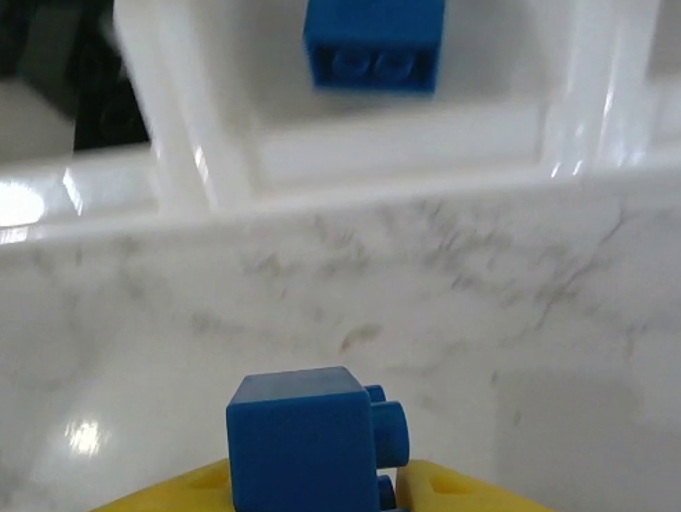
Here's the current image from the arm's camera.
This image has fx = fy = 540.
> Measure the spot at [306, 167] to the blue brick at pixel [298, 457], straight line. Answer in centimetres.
About 11.1 centimetres apart.
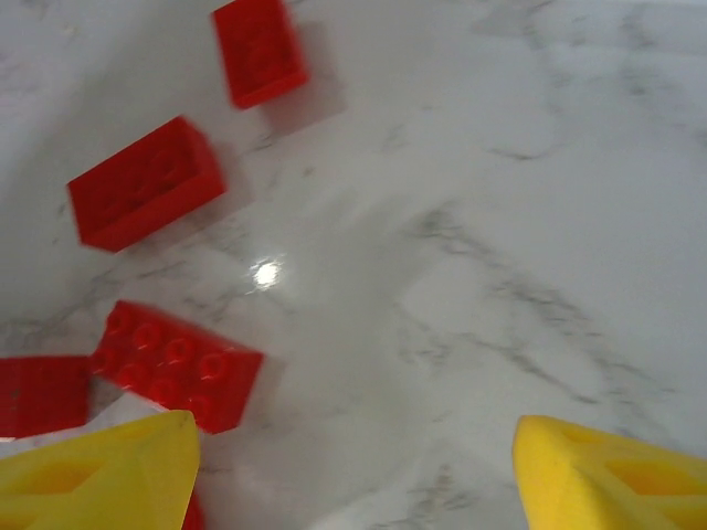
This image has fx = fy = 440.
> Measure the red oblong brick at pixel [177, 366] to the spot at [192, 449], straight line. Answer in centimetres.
About 7.7 centimetres apart.
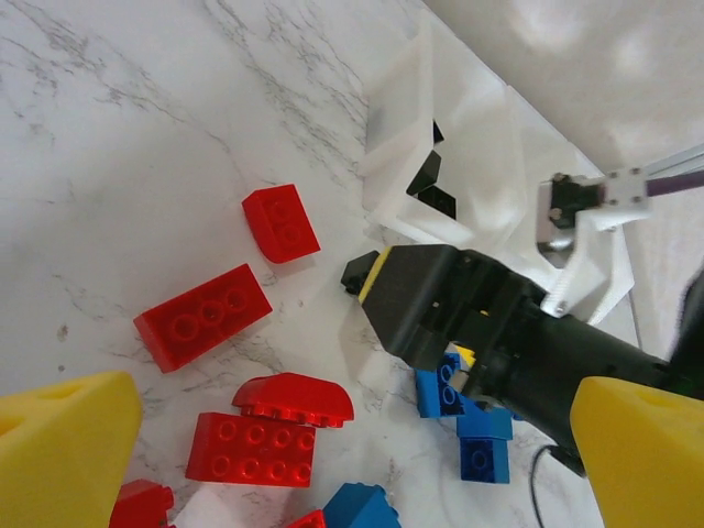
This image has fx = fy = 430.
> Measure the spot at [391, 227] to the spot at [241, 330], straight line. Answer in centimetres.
About 13.8 centimetres apart.
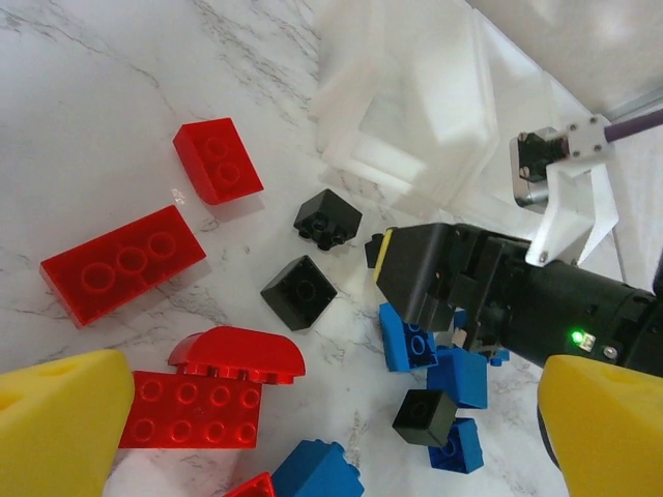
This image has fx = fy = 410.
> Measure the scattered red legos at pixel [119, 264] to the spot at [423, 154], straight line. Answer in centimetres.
About 26.0 centimetres apart.
